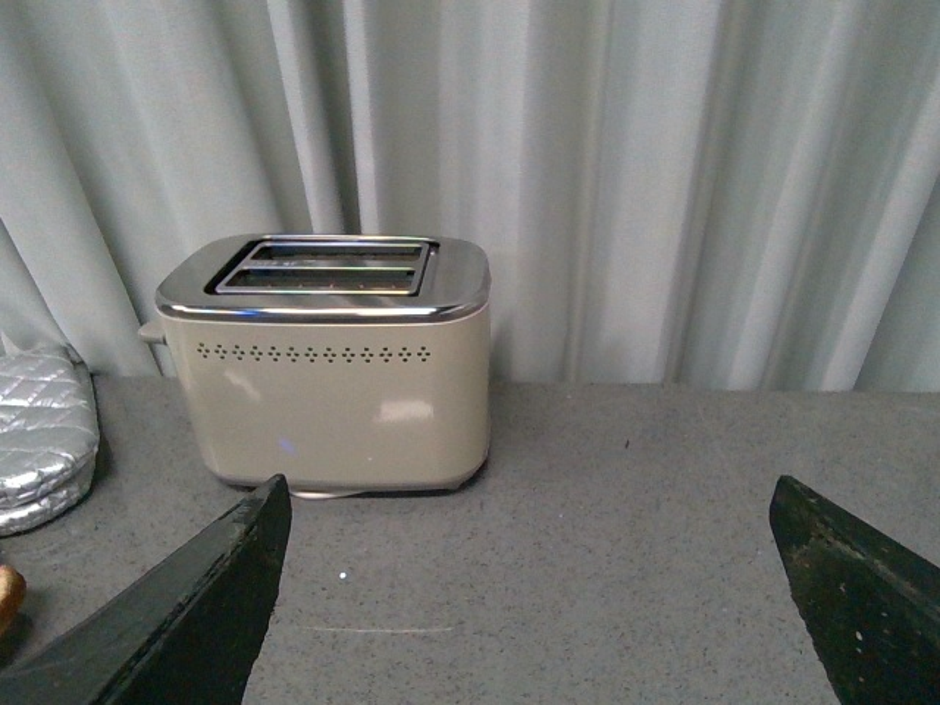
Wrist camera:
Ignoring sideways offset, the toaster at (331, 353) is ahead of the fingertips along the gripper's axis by 28.6 centimetres.
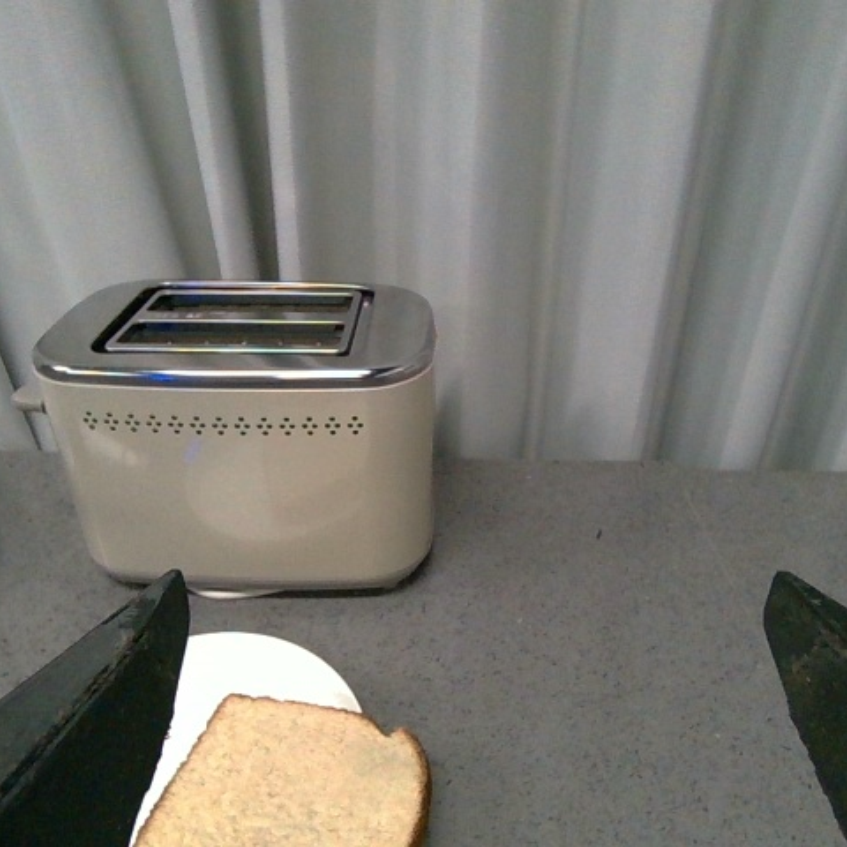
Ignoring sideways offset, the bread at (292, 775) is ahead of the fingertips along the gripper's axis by 14.6 centimetres.
